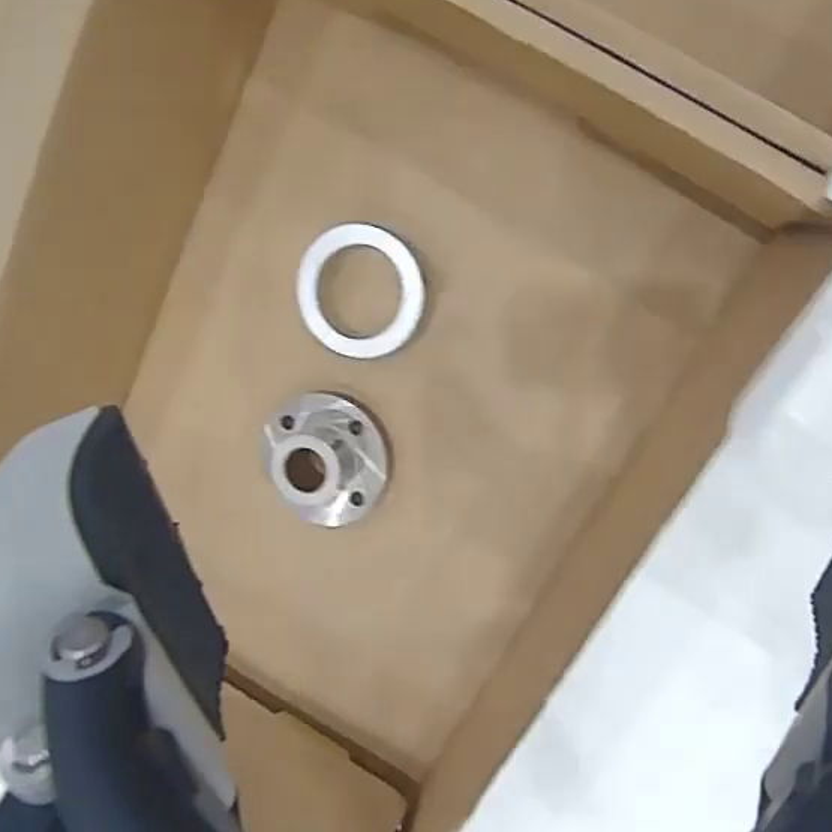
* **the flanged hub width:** 4.7 centimeters.
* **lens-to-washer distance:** 27.9 centimeters.
